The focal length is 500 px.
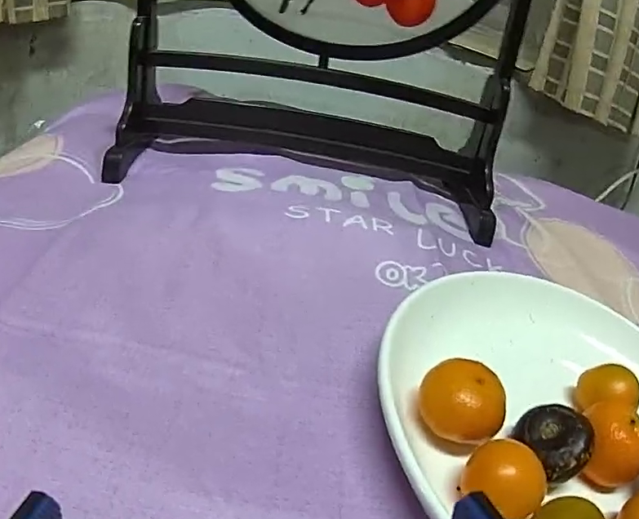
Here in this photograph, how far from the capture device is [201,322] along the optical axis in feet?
0.88

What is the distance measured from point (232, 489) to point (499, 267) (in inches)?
12.32

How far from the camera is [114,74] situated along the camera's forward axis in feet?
3.37

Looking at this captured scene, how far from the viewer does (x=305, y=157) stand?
0.51 m

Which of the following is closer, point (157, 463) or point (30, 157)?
point (157, 463)

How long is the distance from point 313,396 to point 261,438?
0.04 metres

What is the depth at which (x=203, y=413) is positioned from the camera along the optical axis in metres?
0.21

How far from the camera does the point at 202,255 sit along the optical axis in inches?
12.68

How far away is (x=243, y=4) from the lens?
1.449ft

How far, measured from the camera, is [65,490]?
0.529 feet

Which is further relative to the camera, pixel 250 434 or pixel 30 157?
pixel 30 157

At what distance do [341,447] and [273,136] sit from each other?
33.9 centimetres

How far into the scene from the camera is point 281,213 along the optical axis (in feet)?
1.27

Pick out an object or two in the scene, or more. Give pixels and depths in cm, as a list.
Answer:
- purple bench (108, 359): 22.6 cm

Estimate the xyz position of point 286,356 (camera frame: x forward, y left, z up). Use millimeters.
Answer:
(259, 17, -50)

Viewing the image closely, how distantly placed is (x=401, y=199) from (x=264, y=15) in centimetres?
21.9

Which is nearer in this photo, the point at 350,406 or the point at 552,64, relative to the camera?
the point at 350,406

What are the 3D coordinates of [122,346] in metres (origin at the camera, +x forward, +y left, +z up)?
(0.237, 0.099, -0.042)
